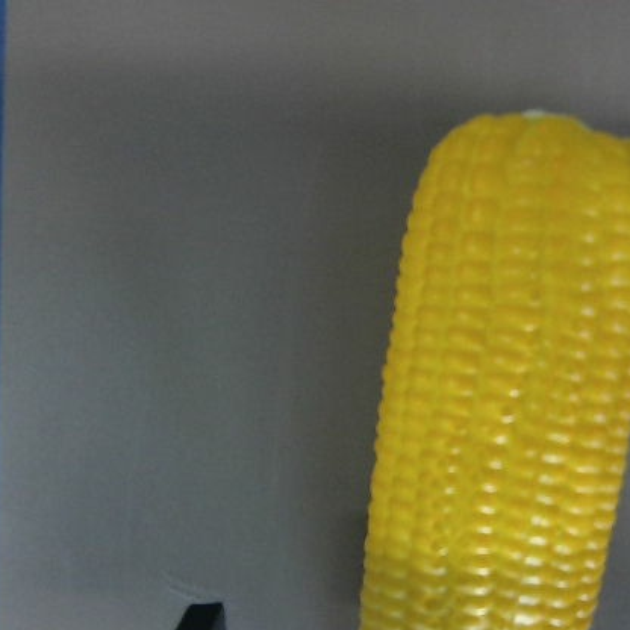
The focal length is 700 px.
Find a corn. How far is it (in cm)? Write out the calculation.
Location: (535, 241)
Edge pixels: (381, 409), (628, 446)
Span in pixels = sqrt((628 - 381)^2 + (446 - 409)^2) = 250 px
True span: about 4.8 cm
Distance from the camera = focal length * true span / span in pixels = 700 * 4.8 / 250 = 13.4 cm
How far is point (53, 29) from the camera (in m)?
0.168
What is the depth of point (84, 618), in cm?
17.2
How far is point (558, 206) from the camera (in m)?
0.122
